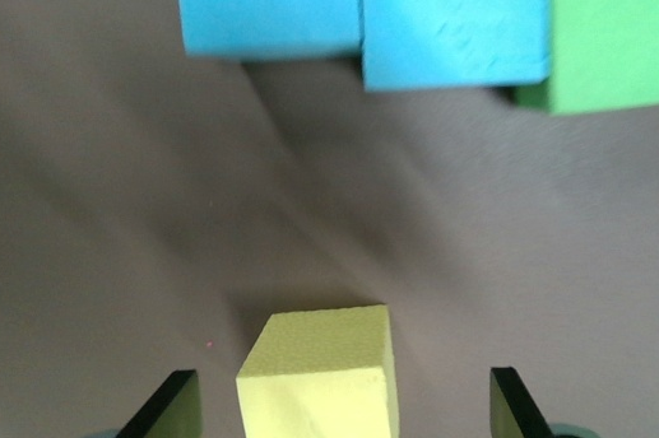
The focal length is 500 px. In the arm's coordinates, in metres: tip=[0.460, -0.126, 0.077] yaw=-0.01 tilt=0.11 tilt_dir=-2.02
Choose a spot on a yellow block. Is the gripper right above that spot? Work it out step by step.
Yellow block: pixel (318, 377)
Spot straight below the gripper: (362, 281)
Offset right in the picture ≈ -0.014 m
Offset up in the picture ≈ -0.014 m
Picture right, in the arm's axes = (cos(yaw), sin(yaw)) = (cos(-0.01), sin(-0.01)) = (1.000, -0.010)
Picture up, in the arm's axes = (-sin(yaw), cos(yaw)) = (0.010, 1.000)
Move = offset right * picture right + offset up * picture up = -0.014 * (1.000, -0.010) + (-0.014) * (0.010, 1.000) = (-0.014, -0.014) m
Target = tip + move = (0.460, -0.126) + (-0.014, -0.014) = (0.446, -0.140) m
Distance to move = sqrt((-0.014)^2 + (-0.014)^2) = 0.01980 m
Lined up (within 0.02 m)? 0.01980 < 0.02, so yes
